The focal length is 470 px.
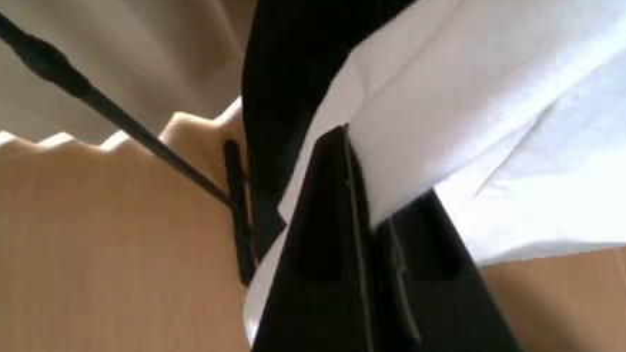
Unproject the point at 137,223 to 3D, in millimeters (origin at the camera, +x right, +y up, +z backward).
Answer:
(-468, -126, -1253)

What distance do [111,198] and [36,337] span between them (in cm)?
39.6

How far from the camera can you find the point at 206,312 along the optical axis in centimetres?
118.4

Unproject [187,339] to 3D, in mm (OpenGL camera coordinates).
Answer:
(-312, -410, -1170)

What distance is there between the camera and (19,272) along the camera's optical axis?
125.5 centimetres

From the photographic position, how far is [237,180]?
48.75 inches

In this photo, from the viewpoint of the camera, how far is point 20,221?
128.6 centimetres

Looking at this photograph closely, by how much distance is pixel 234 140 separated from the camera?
1.277 m

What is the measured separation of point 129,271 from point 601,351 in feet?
3.886

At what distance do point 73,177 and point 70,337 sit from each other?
0.424m

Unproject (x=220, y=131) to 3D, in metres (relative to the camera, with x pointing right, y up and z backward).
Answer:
(-0.257, 0.125, -1.299)

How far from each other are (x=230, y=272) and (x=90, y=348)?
399 millimetres

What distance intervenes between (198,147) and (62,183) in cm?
39.7

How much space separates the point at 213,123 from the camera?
4.238ft

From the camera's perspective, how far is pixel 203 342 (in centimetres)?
116.5

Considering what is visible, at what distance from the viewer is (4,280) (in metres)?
1.253

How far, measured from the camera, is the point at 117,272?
1.228 meters

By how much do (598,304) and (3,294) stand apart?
152.1 cm
